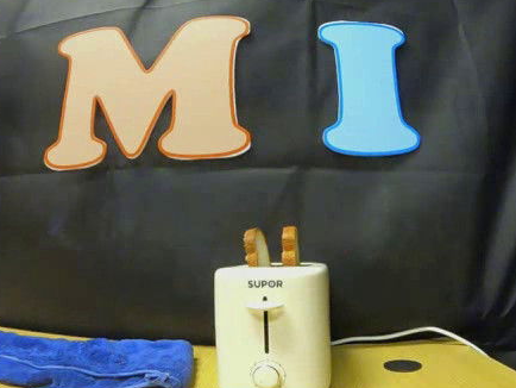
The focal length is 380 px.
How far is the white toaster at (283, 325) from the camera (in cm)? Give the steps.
True span ≈ 12.2 cm
Edges: (216, 328), (328, 324)
Apparent span = √((328 - 216)² + (328 - 324)²) = 112 px
Depth = focal length × true span / apparent span = 380 × 12.2 / 112 = 41.4 cm
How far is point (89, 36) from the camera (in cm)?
51.4
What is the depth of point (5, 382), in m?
0.341
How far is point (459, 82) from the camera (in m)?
0.592
